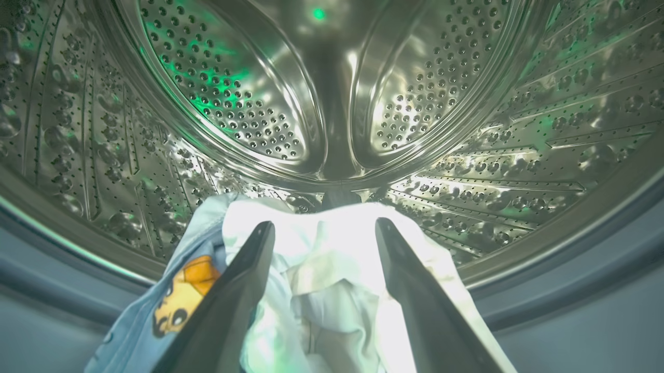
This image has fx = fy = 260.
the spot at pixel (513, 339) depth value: 0.12 m
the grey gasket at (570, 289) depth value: 0.12 m
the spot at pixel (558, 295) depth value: 0.12 m
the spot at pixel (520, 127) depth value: 0.26 m
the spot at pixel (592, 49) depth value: 0.21 m
